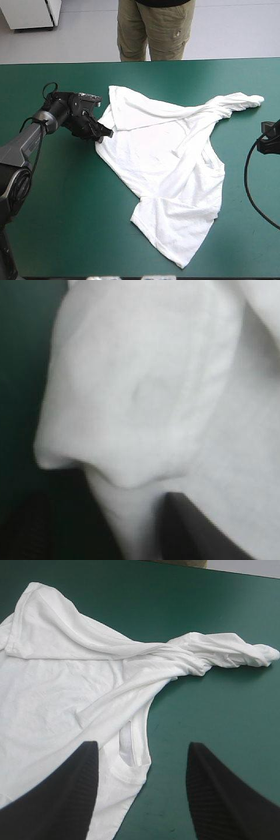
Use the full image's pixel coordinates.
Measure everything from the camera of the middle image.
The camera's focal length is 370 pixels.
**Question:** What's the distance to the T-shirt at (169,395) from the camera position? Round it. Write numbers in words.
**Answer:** four inches

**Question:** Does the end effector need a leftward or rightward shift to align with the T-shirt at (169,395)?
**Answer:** right

